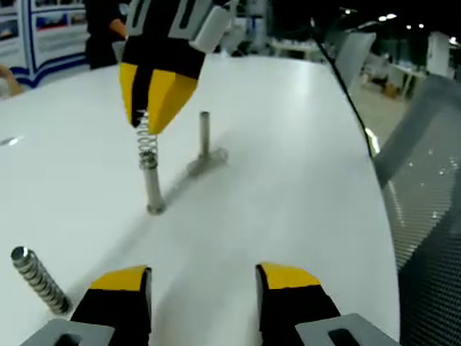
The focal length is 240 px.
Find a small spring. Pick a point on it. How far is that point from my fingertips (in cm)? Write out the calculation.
Where the fingertips would meet: at (204, 266), depth ≈ 11.6 cm
Small spring: at (149, 153), depth ≈ 18.8 cm
Ahead = object depth − fingertip depth = 18.8 − 11.6 = 7.2 cm
Right of the fingertips ≈ -4.2 cm
Down from the fingertips ≈ -5.9 cm
Distance = √(ahead² + right² + down²) = √(7.2² + (-4.2)² + (-5.9)²) = 10.2 cm
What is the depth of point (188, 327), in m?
0.12
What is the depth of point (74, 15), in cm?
193.3
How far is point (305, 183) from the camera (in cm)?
24.2
